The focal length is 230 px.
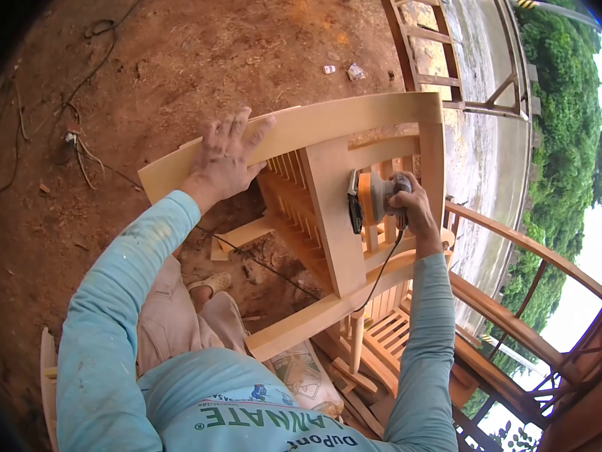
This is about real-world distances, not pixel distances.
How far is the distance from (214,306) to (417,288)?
0.70 metres

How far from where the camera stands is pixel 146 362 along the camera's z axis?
1.145 feet

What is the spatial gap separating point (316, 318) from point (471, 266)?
4801 mm

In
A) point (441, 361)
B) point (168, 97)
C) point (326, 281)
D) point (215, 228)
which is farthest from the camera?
point (215, 228)

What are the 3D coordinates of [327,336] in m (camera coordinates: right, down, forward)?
(0.193, 0.832, 1.601)

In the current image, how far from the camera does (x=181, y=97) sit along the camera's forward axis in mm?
894

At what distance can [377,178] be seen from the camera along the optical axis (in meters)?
0.45

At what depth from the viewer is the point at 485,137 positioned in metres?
2.64

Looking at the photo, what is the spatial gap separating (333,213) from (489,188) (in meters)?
4.46

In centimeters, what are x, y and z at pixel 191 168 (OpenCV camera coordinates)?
(-17.7, -9.3, 33.5)

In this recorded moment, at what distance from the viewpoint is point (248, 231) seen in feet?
4.18

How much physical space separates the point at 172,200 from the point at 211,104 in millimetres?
925

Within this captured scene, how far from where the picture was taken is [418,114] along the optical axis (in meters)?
0.44

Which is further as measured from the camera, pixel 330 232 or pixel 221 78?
pixel 221 78

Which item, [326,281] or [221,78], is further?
[221,78]

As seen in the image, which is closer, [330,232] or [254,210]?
[330,232]

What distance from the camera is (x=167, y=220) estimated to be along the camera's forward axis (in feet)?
0.87

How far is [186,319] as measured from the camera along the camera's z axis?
498 millimetres

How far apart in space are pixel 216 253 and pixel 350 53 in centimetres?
150.0

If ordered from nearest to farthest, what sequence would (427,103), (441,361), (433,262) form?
(441,361)
(433,262)
(427,103)

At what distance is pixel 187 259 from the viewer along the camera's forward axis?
117.8cm

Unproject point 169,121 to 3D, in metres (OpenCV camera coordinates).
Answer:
(-0.645, -0.513, 0.915)

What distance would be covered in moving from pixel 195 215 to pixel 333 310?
0.50m
